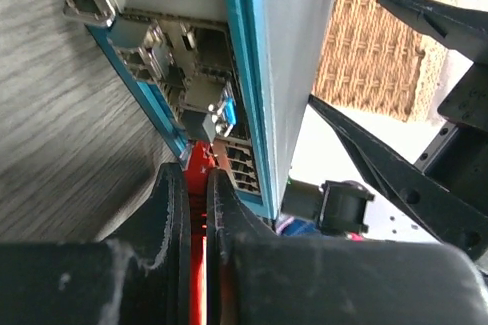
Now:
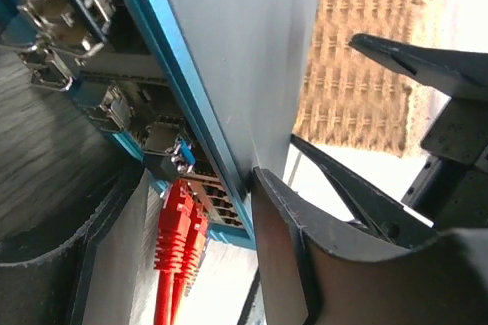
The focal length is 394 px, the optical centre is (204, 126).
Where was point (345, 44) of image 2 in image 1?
[361, 1]
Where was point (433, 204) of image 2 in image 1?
[447, 171]
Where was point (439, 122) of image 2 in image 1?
[459, 88]
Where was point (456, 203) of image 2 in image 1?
[476, 169]
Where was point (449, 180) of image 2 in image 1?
[467, 146]
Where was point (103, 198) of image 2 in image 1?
on the gripper
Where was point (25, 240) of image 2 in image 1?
on the gripper
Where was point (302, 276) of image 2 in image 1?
on the gripper
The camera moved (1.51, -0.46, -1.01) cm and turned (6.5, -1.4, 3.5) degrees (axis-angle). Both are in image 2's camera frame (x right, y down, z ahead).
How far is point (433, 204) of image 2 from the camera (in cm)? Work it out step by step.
Match in image 1: (447, 171)
Lens distortion: small
Corrected for the turn = (447, 171) rotated by (-6.5, 1.4, -3.5) degrees = (469, 202)
Shift in x = 469 − 433 = 36 px
Pixels from centre = 469 − 204 = 265 px
Depth = (focal length × move right − pixels from centre × move ahead) ÷ shift = (394 × 1.51 − 265 × (-1.01)) ÷ 36 = (594.94 − (-267.65)) ÷ 36 = 862.59 ÷ 36 = 24.0 cm
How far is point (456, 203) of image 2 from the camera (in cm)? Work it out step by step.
Match in image 1: (476, 169)
Lens distortion: small
Corrected for the turn = (476, 169) rotated by (-6.5, 1.4, -3.5) degrees = (499, 198)
Shift in x = 499 − 456 = 43 px
Pixels from centre = 499 − 204 = 295 px
Depth = (focal length × move right − pixels from centre × move ahead) ÷ shift = (394 × 1.51 − 295 × (-1.01)) ÷ 43 = (594.94 − (-297.95)) ÷ 43 = 892.89 ÷ 43 = 20.8 cm
